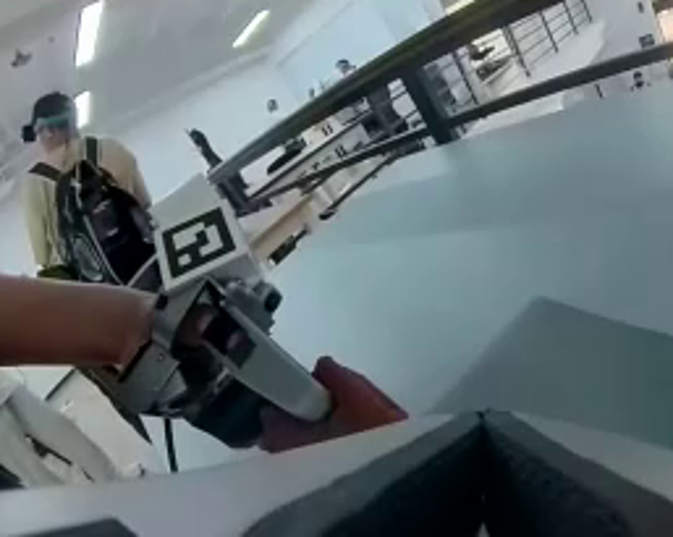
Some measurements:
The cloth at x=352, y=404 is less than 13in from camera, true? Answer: yes
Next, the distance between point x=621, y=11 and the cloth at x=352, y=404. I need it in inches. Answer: about 254.2in
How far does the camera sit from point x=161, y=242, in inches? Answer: about 12.1in
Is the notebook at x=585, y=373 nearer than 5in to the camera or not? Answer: no
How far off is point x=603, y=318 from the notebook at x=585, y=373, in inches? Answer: about 1.7in
